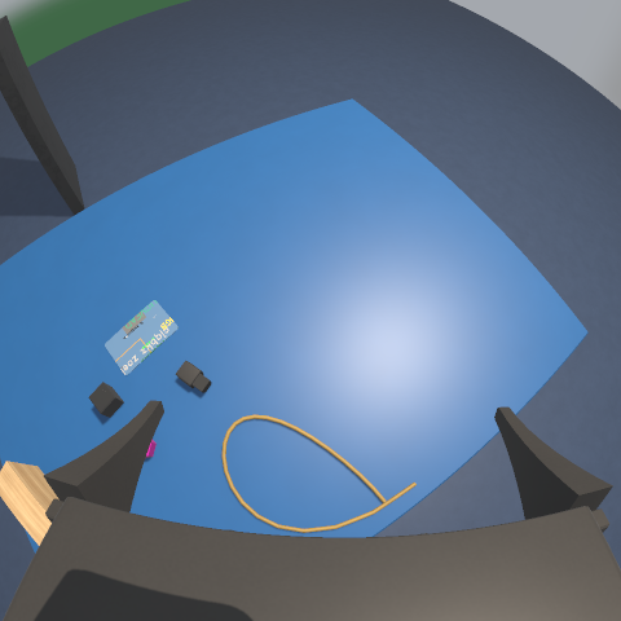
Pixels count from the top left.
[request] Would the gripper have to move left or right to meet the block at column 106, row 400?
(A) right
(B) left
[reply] (B) left
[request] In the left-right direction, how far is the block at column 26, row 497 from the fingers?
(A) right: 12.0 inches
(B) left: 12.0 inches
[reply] (B) left: 12.0 inches
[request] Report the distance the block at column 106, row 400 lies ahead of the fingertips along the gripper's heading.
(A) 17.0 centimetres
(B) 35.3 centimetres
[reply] (A) 17.0 centimetres
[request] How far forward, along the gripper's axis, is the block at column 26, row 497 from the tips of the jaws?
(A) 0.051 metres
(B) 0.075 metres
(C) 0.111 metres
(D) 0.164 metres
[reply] (A) 0.051 metres
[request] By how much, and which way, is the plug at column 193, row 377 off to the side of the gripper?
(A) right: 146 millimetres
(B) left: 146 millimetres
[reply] (B) left: 146 millimetres
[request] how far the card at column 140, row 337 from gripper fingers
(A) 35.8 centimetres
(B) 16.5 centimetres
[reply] (A) 35.8 centimetres
